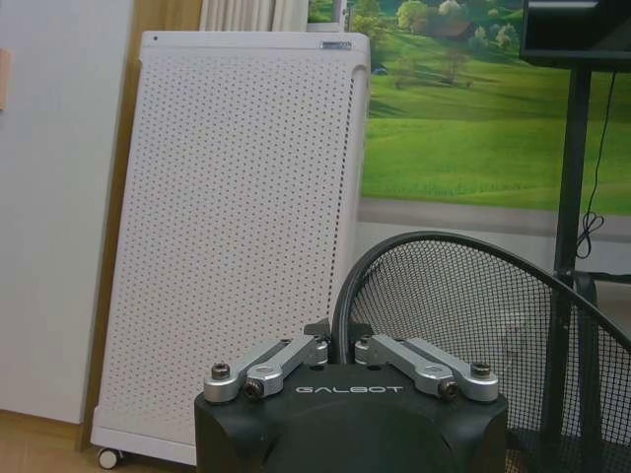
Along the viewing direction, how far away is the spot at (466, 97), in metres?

The camera is 1.333 m from the spot at (466, 97).

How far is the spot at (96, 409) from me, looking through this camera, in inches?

That's 36.6 in.

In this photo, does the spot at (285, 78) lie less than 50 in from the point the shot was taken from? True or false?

True

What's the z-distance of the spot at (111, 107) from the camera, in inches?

Around 39.2 in.

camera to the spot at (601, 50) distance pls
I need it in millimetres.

Looks like 1031 mm.

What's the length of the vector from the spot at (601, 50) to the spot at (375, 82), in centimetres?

Best guess: 65.6 cm.

